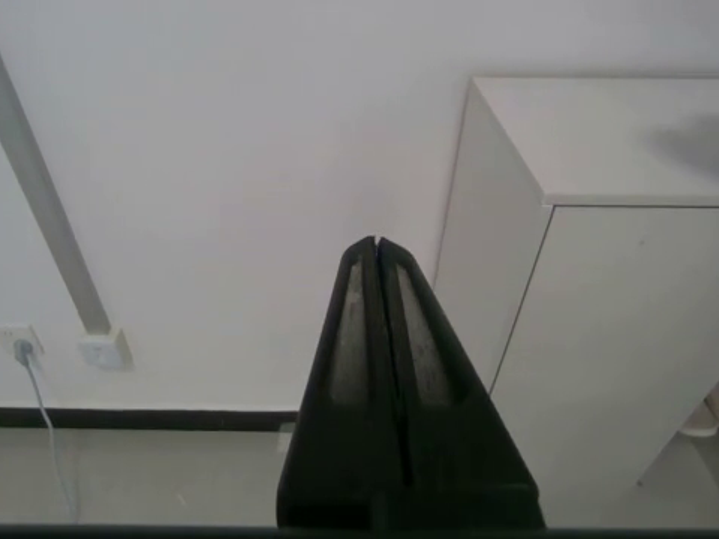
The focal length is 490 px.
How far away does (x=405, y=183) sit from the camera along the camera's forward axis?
717mm

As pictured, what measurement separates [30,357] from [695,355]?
1075 mm

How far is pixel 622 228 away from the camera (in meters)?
0.41

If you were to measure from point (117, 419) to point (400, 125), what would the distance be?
34.54 inches

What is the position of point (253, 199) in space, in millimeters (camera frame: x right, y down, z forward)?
(-158, -103, 726)

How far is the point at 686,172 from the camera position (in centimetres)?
43.0

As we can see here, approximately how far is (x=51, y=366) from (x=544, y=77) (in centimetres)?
99.9

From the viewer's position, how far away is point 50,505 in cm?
96.2

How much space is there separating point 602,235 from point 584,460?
40.0cm

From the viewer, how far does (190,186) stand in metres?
0.71

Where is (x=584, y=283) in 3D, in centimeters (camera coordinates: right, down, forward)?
(20.1, 1.3, 45.0)

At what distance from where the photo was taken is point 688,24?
1.984 feet

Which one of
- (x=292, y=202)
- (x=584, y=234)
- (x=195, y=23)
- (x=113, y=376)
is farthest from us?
(x=113, y=376)

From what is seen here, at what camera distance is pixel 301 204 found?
28.88 inches

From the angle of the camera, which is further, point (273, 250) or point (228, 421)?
point (228, 421)

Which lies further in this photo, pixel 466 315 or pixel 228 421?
pixel 228 421

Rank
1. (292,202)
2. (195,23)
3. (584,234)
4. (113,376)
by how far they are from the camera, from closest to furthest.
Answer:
(584,234) < (195,23) < (292,202) < (113,376)

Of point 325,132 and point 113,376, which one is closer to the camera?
point 325,132

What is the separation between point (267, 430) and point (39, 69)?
0.81 m

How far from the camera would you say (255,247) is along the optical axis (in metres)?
0.78

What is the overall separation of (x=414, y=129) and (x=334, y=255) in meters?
0.23

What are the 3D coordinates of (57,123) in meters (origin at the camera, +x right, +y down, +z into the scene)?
(-0.404, -0.195, 0.640)

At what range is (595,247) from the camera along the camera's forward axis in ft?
1.39
